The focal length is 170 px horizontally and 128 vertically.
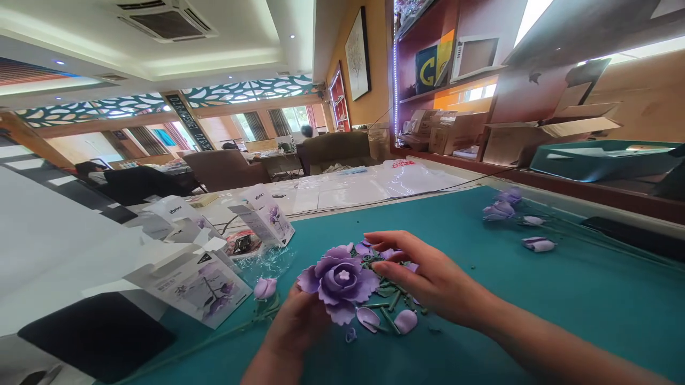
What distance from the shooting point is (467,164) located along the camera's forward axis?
2.775ft

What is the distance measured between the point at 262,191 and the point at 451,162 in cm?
99.3

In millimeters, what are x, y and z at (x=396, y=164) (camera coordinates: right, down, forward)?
(366, -256, 1120)

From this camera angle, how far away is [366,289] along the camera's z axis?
7.82 inches

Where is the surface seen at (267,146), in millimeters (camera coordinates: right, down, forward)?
(-3309, -2755, 7496)

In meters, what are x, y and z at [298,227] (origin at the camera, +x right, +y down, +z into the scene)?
(-0.153, 0.161, 0.593)

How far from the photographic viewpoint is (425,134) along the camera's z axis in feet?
3.740

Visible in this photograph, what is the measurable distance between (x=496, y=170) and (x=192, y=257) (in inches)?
39.91

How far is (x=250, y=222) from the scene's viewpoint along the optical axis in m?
0.440

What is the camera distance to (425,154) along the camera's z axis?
1.121 metres

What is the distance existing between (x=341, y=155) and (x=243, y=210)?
1.598 metres

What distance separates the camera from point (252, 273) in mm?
410

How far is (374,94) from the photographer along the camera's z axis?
6.305 ft

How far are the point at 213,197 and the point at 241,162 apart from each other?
2193 mm

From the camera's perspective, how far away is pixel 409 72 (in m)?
1.202

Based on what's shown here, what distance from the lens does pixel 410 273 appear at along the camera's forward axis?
0.167 meters
